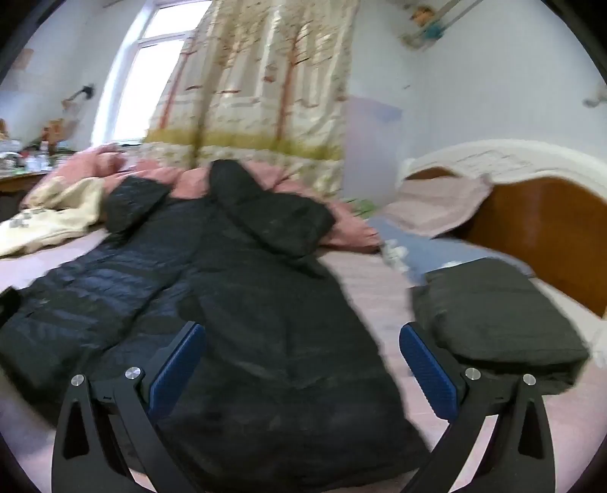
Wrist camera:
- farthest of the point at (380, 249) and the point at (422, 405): the point at (380, 249)
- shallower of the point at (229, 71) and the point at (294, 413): the point at (294, 413)
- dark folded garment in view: Y
